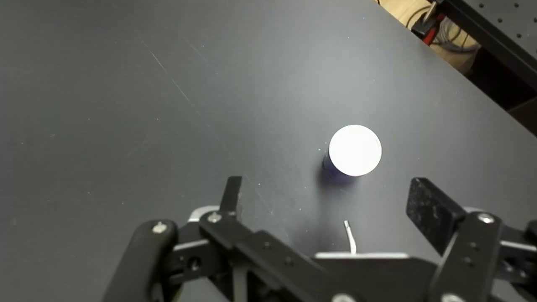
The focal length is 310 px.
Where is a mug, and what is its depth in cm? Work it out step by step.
Position in the image: (355, 149)
Opposite edges: (329, 143), (378, 162)
Size in pixels = sqrt((378 - 329)^2 + (162 - 143)^2) = 53 px
True size ≈ 5.3 cm
Distance = focal length * true size / size in pixels = 310 * 5.3 / 53 = 31.0 cm
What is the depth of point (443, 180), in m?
0.401
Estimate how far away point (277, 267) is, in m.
0.083
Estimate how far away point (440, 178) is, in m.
0.402
